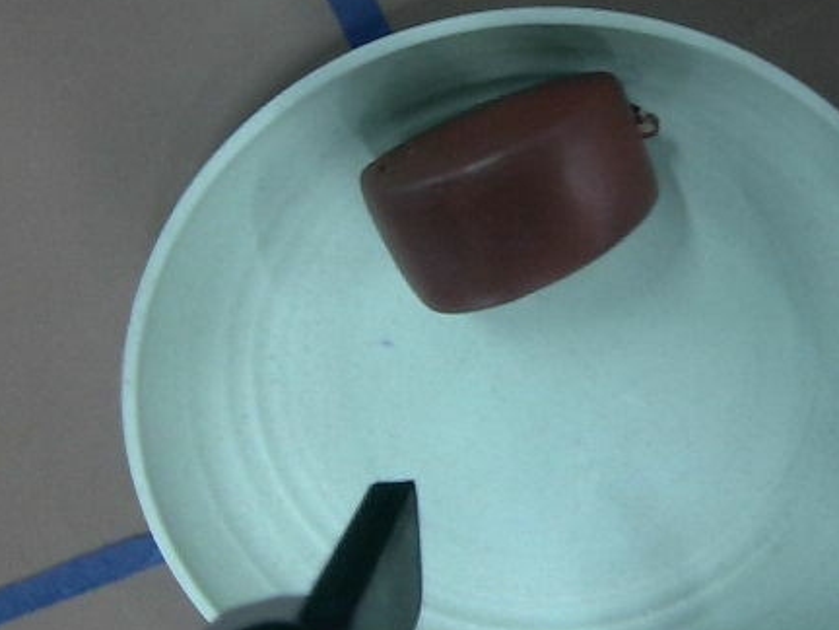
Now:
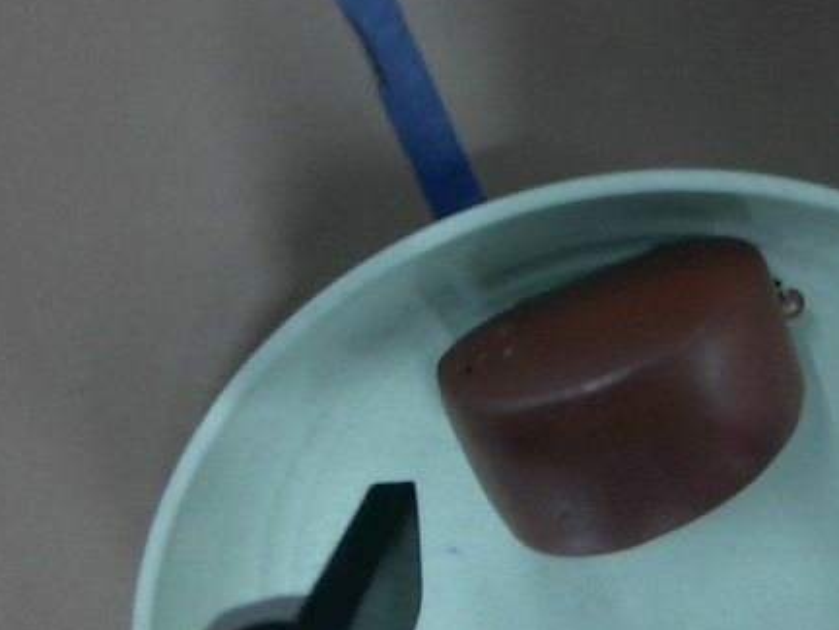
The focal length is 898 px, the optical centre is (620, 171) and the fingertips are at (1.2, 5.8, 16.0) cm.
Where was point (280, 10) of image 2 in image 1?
out of view
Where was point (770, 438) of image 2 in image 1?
[624, 219]
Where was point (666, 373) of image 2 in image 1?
[532, 157]
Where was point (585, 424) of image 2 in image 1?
[467, 196]
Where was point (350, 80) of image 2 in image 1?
out of view
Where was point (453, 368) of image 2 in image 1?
[370, 169]
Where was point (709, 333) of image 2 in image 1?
[569, 131]
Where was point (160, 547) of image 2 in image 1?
[141, 322]
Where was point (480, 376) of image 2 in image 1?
[390, 171]
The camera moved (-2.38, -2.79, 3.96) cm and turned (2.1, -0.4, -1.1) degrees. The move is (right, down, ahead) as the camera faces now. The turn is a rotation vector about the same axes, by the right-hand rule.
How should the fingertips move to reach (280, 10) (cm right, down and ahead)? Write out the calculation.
Same point in image 1: out of view, so can't triangulate
Estimated depth ≈ 16.5 cm
Right of the camera = (x − centre x) × depth ÷ focal length = (280 − 620) × 16.5 ÷ 898 = -6.2 cm
Down from the camera = (y − centre y) × depth ÷ focal length = (10 − 171) × 16.5 ÷ 898 = -3.0 cm
Offset = (right, down, depth) − fingertips = (-6.2, -3.0, 16.5) − (1.2, 5.8, 16.0) = (-7.4, -8.8, 0.5) cm
Is that point where the fingertips would close? no
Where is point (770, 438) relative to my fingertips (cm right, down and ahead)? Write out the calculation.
Same point in image 1: (624, 219)
Lens distortion: small
With the camera's turn undone = (624, 219) rotated by (-2.1, 0.4, 1.1) degrees = (629, 252)
Disparity in y = 252 − 438 = -186 px
Pixels from centre = 252 − 171 = 81 px
Depth = (focal length × move down − pixels from centre × move ahead) ÷ disparity = (898 × (-2.79) − 81 × 3.96) ÷ (-186) = (-2505.42 − 320.76) ÷ (-186) = -2826.18 ÷ (-186) = 15.2 cm
Right of the camera = (x − centre x) × depth ÷ focal length = (770 − 620) × 15.2 ÷ 898 = 2.5 cm
Down from the camera = (y − centre y) × depth ÷ focal length = (438 − 171) × 15.2 ÷ 898 = 4.5 cm
Offset = (right, down, depth) − fingertips = (2.5, 4.5, 15.2) − (1.2, 5.8, 16.0) = (1.3, -1.3, -0.8) cm
Is that point where the fingertips would close? maybe
